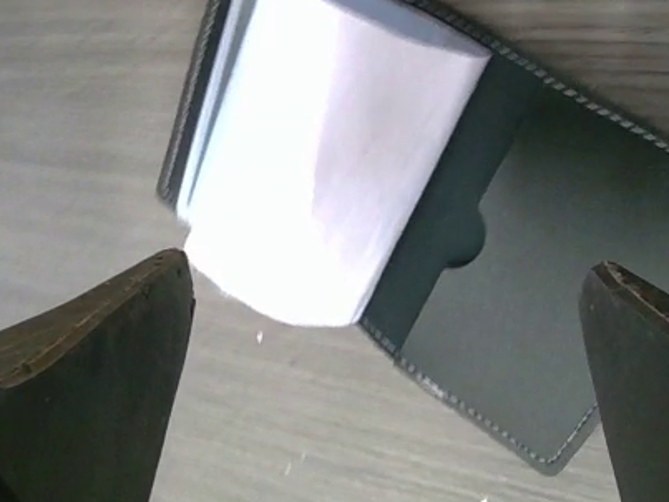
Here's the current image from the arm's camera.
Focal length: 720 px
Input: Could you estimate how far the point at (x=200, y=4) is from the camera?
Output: 0.221 m.
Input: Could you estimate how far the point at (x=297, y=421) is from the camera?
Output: 0.270 m.
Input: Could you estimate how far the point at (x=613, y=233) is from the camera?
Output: 0.173 m.
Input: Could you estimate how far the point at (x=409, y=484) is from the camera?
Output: 0.255 m.
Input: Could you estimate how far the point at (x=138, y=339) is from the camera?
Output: 0.124 m.
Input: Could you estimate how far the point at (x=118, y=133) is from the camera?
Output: 0.259 m.
